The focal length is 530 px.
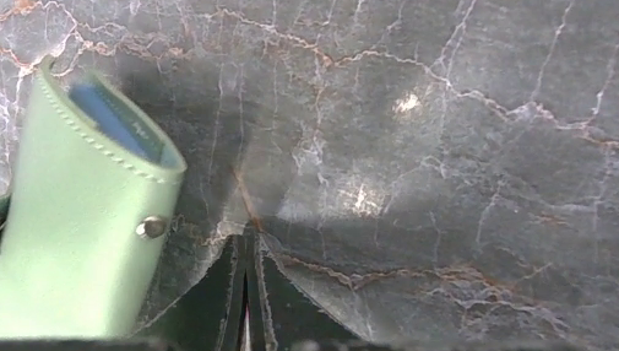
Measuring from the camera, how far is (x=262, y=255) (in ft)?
0.399

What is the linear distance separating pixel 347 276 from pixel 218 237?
0.043 m

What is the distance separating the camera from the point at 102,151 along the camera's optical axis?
0.406ft

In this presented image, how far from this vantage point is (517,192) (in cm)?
11.9

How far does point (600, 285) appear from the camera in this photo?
113 millimetres

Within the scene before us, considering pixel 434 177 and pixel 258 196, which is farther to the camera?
pixel 258 196

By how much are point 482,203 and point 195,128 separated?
0.085 metres

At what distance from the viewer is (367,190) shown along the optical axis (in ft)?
0.444

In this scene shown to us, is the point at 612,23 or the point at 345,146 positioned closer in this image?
the point at 612,23

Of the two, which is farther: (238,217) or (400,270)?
(238,217)

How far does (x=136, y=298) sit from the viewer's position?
0.134m

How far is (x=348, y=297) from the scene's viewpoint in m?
0.140

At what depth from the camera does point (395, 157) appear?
13.1cm

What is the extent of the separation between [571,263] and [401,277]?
0.037m

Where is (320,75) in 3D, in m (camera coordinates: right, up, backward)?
(0.002, 0.026, -0.138)

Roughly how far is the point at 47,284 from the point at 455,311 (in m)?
0.105

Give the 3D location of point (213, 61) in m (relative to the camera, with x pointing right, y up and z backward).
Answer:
(-0.029, 0.033, -0.155)
